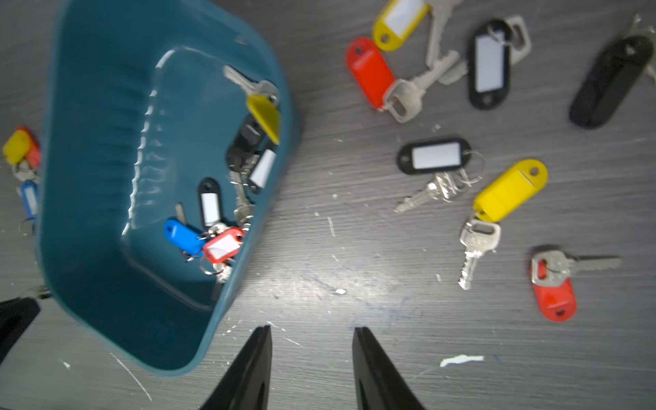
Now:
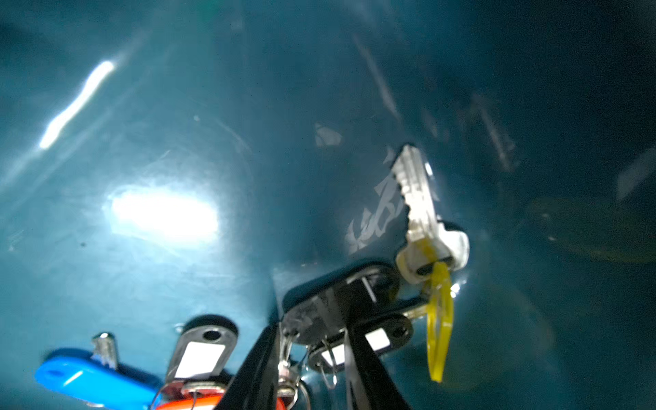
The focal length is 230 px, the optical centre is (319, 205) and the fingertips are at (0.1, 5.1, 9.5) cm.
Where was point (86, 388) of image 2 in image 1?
[181, 241]
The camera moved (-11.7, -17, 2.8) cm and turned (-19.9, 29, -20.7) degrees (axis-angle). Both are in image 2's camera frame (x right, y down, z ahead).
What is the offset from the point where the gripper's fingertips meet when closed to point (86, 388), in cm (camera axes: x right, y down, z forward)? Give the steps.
Same point in image 1: (181, 241)
Lens distortion: small
Without the rotation = (181, 241) rotated by (19.9, -29, 20.7) degrees = (-88, 28)
Parallax in y = 28 − 388 = -360 px
Pixels from centre = 28 − 205 = -177 px
Depth = (focal length × move down − pixels from centre × move ahead) / parallax = (230 × (-17) − (-177) × 2.8) / (-360) = (-3910 − (-495.6)) / (-360) = -3414.4 / (-360) = 9.5 cm
Right of the camera ≈ -9.6 cm
Down from the camera ≈ 7.1 cm
From the fingertips = (right, down, depth) − fingertips = (-9.6, 7.1, 9.5) − (0.1, 5.1, 9.5) = (-9.7, 2.0, 0.0) cm
Between the fingers? no
